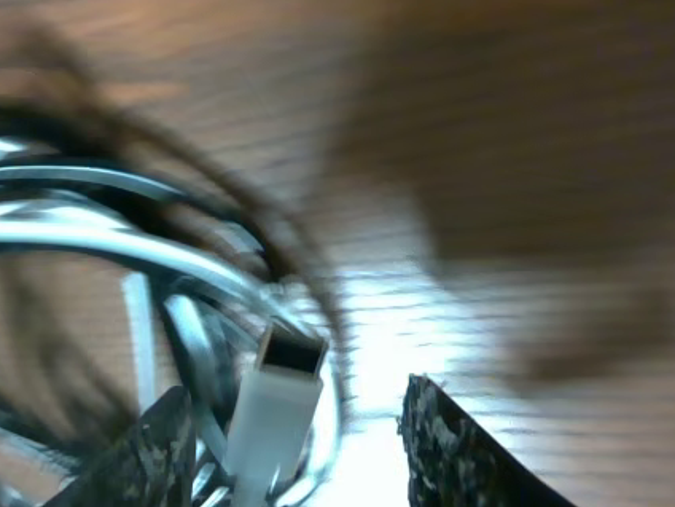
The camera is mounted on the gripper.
quick q: the point at 384,474 farther from cam than the point at 486,459? (Y/N)

Y.

Tell me the distance from the camera to the point at 575,424. Reply in plain English.

Roughly 12.9 cm from the viewpoint.

what depth is the point at 554,397 at
Reply in plain English.

Somewhere near 12.8 cm.

Tell me the distance from the camera to the point at 136,144. Reply in plain English.

The point at 136,144 sits about 12.7 cm away.

Let me know the depth of the point at 206,297. Reply in plain English.

The depth is 12.7 cm.

Estimate the true distance between the point at 136,144 and the point at 206,297. Reply in plain English.

roughly 4.3 cm

